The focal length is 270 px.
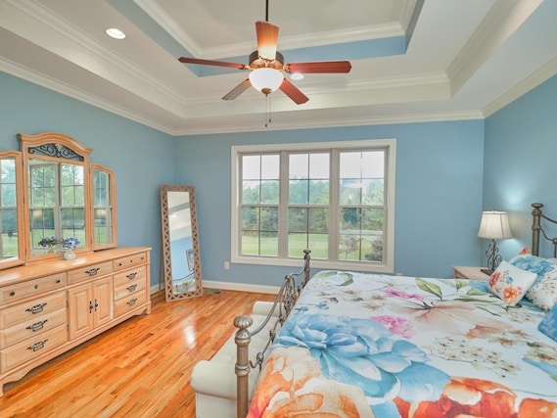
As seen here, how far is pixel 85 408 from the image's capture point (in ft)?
6.13

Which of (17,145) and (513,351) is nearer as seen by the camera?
(513,351)

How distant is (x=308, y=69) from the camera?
6.27ft

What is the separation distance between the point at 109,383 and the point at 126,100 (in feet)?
9.63

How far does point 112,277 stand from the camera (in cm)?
289

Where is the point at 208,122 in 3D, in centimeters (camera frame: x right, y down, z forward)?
(-105, -131, 405)

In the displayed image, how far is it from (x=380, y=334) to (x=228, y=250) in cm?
326

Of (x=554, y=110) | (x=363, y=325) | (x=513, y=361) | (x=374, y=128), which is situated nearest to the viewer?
(x=513, y=361)

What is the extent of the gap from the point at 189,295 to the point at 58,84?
3.01m

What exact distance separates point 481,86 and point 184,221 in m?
4.14

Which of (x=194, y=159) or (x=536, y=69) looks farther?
(x=194, y=159)

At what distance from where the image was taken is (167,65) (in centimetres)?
289

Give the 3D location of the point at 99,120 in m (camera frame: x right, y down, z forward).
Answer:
(-2.17, -1.07, 3.25)

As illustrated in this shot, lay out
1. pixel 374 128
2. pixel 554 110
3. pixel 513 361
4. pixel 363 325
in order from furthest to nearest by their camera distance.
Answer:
pixel 374 128 → pixel 554 110 → pixel 363 325 → pixel 513 361

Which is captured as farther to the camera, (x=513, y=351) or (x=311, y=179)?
(x=311, y=179)

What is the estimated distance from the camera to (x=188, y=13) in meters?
2.40

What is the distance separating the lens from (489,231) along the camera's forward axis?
8.88ft

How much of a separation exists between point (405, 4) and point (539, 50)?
1090 mm

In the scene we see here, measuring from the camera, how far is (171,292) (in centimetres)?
386

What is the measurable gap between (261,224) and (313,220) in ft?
2.80

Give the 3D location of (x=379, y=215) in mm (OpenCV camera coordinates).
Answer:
(1478, 101, 3873)

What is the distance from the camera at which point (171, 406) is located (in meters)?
1.89

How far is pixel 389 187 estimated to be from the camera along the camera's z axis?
12.2ft
